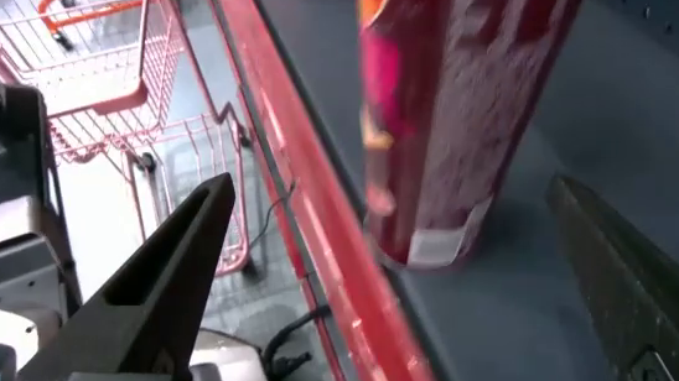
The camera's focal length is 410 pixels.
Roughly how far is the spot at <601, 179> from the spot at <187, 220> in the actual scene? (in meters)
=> 0.243 meters
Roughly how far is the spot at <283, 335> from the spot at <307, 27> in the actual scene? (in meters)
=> 0.900 meters
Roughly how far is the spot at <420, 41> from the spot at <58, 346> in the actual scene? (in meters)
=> 0.108 meters
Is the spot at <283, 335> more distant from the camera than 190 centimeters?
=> No
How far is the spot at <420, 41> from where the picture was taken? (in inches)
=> 4.5 inches
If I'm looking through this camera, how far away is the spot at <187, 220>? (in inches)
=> 4.0 inches
